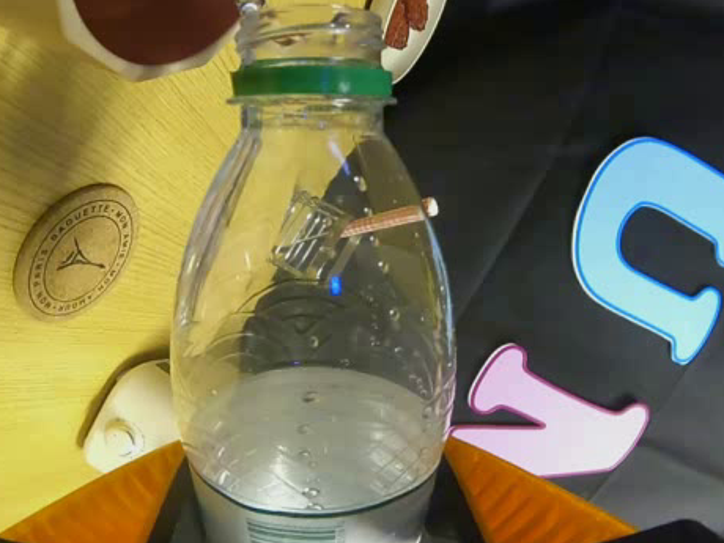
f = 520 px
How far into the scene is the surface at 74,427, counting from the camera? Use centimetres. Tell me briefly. The camera sees the surface at 74,427 at a depth of 33.4 cm.
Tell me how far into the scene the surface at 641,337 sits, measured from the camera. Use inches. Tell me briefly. Relative to the camera, the surface at 641,337 sits at a depth of 25.4 in.
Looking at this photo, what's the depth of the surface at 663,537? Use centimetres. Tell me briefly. The depth of the surface at 663,537 is 7.5 cm.
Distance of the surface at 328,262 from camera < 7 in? Yes
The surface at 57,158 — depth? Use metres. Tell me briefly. The distance between the lens and the surface at 57,158 is 0.212 m.
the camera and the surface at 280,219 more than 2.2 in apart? Yes
